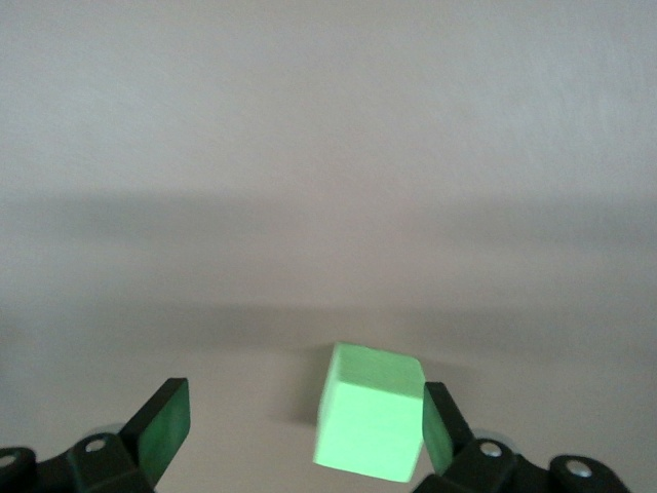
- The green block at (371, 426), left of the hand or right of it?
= right
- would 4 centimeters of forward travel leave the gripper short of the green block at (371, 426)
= yes
